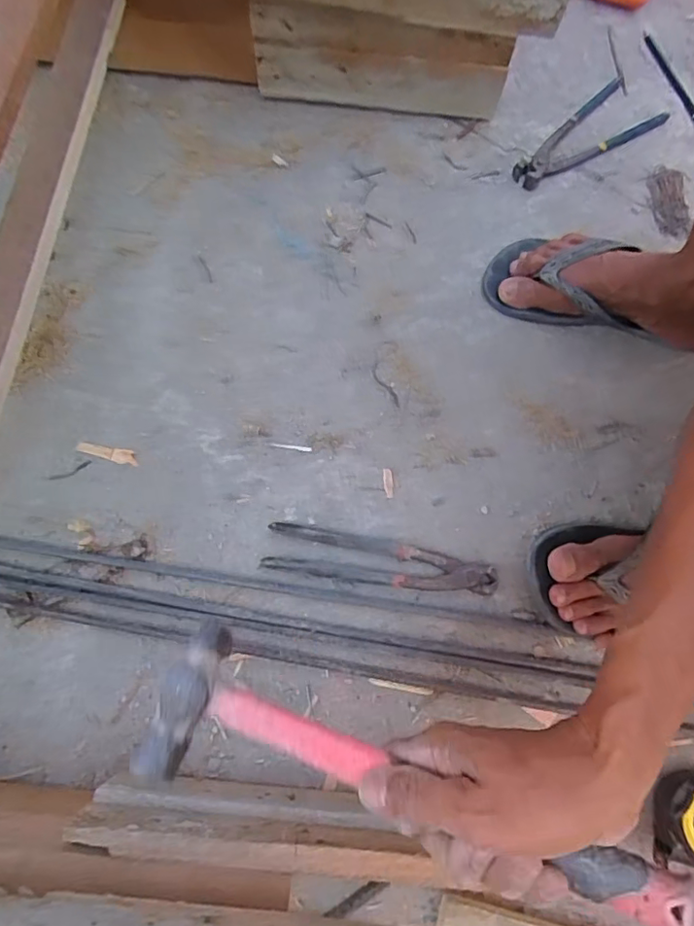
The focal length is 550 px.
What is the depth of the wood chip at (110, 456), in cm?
56.8
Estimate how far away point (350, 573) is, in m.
0.53
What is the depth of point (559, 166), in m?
0.68
